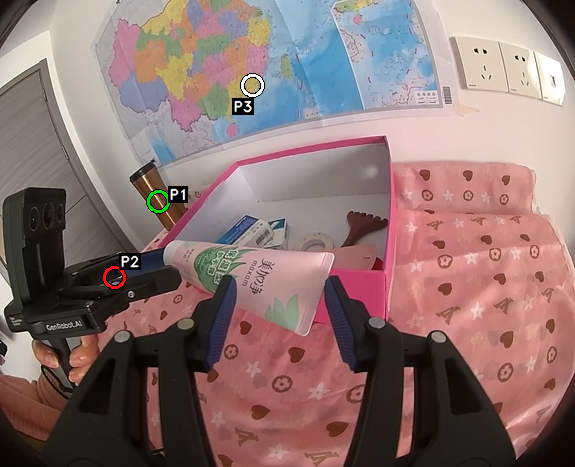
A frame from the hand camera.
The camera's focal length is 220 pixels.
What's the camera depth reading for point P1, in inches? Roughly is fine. 21 inches
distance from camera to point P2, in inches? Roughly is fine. 7 inches
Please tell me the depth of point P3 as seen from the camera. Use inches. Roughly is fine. 14 inches
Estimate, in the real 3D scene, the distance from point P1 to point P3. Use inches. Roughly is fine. 15 inches
